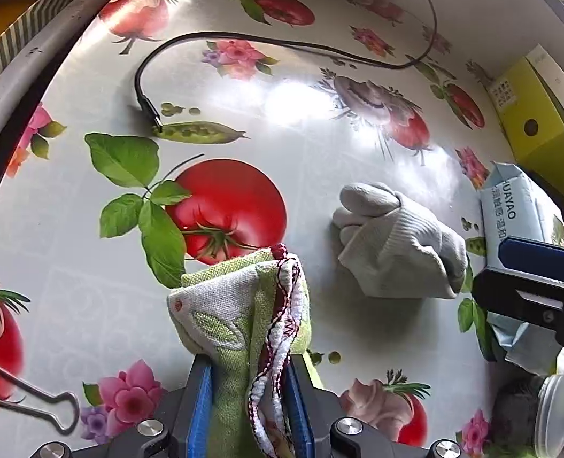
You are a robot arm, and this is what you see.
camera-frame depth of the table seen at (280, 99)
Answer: 23.0 centimeters
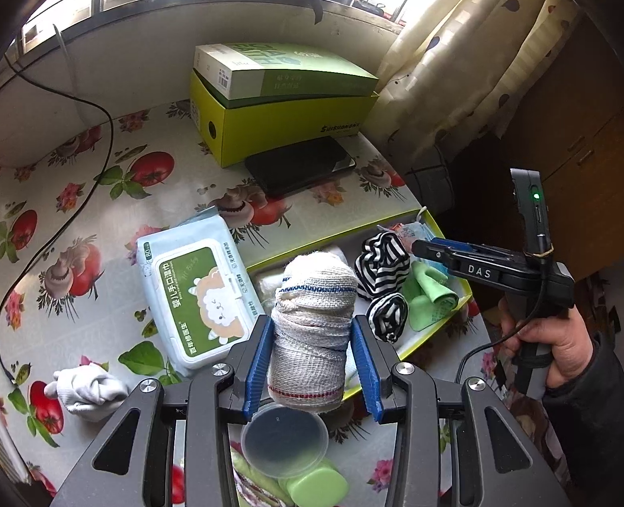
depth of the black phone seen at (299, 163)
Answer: 34.0 centimeters
